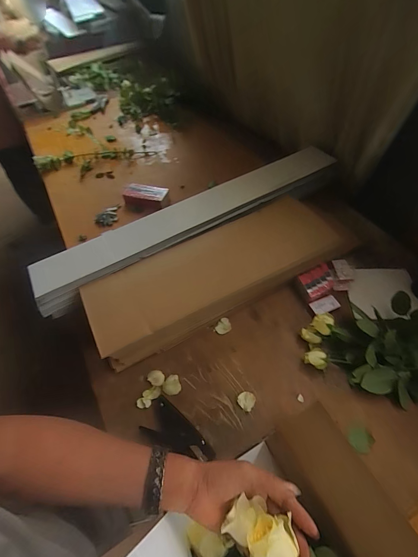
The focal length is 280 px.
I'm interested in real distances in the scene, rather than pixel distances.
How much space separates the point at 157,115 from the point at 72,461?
1.331 m

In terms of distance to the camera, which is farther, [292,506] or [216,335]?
[216,335]

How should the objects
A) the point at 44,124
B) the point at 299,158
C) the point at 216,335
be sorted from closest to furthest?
the point at 216,335, the point at 299,158, the point at 44,124

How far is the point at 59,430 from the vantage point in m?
0.337

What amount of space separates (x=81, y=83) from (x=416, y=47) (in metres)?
1.372

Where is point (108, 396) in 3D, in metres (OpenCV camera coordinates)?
(-0.217, 0.253, 0.604)

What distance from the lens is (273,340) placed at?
66.9cm

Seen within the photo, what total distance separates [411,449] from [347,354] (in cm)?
19.0

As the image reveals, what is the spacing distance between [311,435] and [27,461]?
0.357 m

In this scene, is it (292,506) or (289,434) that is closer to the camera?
(292,506)

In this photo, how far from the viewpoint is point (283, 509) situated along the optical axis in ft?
1.125

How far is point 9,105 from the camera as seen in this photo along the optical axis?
125.5 cm

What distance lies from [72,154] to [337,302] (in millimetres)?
1081

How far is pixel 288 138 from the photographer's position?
1.325 metres

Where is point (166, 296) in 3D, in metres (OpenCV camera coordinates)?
(-0.100, 0.042, 0.662)

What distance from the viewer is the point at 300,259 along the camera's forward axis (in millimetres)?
702

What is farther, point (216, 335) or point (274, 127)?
point (274, 127)

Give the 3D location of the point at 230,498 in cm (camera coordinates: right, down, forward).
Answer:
(2.6, 26.6, 33.9)

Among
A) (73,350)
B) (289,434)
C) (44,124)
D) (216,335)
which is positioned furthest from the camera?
(73,350)

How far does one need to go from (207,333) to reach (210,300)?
0.094 meters

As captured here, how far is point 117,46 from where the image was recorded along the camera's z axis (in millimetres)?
1512

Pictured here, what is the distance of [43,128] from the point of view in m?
1.236

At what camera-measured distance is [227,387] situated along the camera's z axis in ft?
1.991
